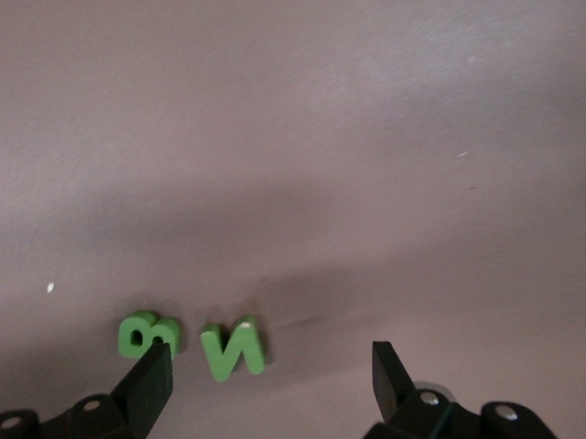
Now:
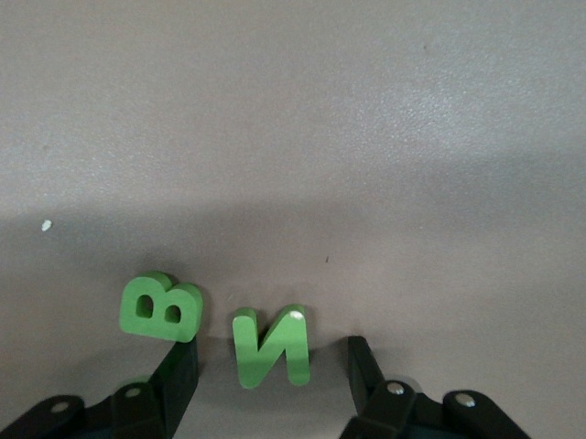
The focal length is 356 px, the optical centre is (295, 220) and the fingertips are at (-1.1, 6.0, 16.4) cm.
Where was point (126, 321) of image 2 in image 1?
[124, 349]
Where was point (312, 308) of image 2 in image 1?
[259, 316]
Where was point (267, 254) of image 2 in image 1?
[219, 283]
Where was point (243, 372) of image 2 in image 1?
[214, 371]
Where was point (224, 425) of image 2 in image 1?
[203, 412]
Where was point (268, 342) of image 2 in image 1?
[229, 347]
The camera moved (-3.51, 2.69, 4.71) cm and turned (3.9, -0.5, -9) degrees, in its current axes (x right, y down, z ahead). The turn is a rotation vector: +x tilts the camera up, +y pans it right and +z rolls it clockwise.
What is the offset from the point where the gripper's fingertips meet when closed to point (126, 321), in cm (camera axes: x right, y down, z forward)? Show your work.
Match in image 1: (124, 349)
Lens distortion: small
With the camera's turn undone = (124, 349) rotated by (-3.9, 0.5, 9) degrees = (103, 347)
Disparity in y = 347 - 321 = 26 px
Pixels from centre = 347 - 220 = 127 px
Depth = (focal length * move down - pixels from centre * move ahead) / disparity = (356 * 2.69 - 127 * 4.71) / 26 = (957.64 - 598.17) / 26 = 359.47 / 26 = 13.8 cm
Right of the camera = (x - centre x) * depth / focal length = (126 - 295) * 13.8 / 356 = -6.6 cm
Down from the camera = (y - centre y) * depth / focal length = (321 - 220) * 13.8 / 356 = 3.9 cm
From the fingertips = (right, down, depth) - fingertips = (-6.6, 3.9, 13.8) - (-1.1, 6.0, 16.4) = (-5.5, -2.1, -2.6) cm
If I closed now, would that point be between the fingertips? no
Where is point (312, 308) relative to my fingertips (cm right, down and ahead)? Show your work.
Match in image 1: (259, 316)
Lens distortion: small
With the camera's turn undone = (259, 316) rotated by (-3.9, 0.5, 9) degrees = (245, 336)
Disparity in x = 245 - 312 = -67 px
Pixels from centre = 245 - 295 = -50 px
Depth = (focal length * move right - pixels from centre * move ahead) / disparity = (356 * (-3.51) - (-50) * 4.71) / (-67) = (-1249.56 - (-235.5)) / (-67) = -1014.06 / (-67) = 15.1 cm
Right of the camera = (x - centre x) * depth / focal length = (312 - 295) * 15.1 / 356 = 0.7 cm
Down from the camera = (y - centre y) * depth / focal length = (308 - 220) * 15.1 / 356 = 3.7 cm
From the fingertips = (right, down, depth) - fingertips = (0.7, 3.7, 15.1) - (-1.1, 6.0, 16.4) = (1.8, -2.3, -1.3) cm
If I closed now, would that point be between the fingertips? no
